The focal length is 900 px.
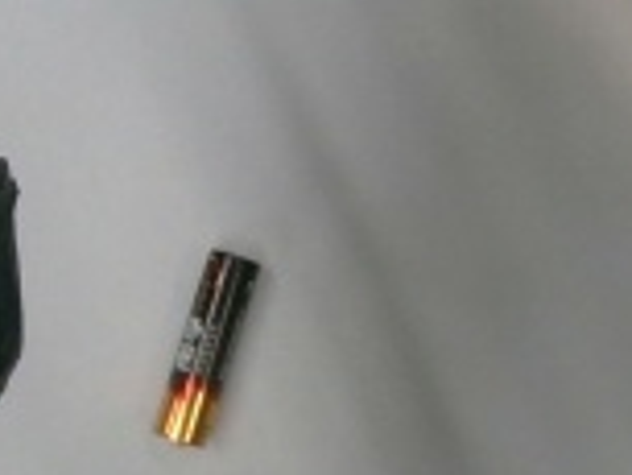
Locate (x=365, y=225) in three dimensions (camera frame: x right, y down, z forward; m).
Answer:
(0.014, -0.004, 0.252)

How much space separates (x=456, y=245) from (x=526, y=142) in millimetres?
37

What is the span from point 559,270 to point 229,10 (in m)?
0.120

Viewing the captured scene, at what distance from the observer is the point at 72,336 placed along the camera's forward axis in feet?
0.790

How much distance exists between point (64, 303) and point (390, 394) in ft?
0.299

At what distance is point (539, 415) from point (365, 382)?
4.9 centimetres

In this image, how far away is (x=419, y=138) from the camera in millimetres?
256

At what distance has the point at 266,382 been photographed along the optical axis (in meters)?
0.245

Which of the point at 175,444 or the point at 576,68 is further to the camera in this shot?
the point at 576,68

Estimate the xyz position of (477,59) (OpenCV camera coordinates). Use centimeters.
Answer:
(4.7, -5.2, 26.0)

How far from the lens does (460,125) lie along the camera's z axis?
258 millimetres

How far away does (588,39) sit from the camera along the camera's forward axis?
264mm

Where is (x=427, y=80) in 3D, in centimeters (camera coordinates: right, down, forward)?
(3.2, -4.6, 25.8)

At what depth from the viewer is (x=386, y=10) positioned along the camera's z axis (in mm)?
259

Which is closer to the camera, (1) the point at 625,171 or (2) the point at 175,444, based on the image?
(2) the point at 175,444

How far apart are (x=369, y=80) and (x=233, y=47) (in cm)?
4.0

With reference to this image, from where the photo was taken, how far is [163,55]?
9.86 inches

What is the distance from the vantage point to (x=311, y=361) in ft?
0.810

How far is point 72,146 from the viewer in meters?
0.245

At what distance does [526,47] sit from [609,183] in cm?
4.6
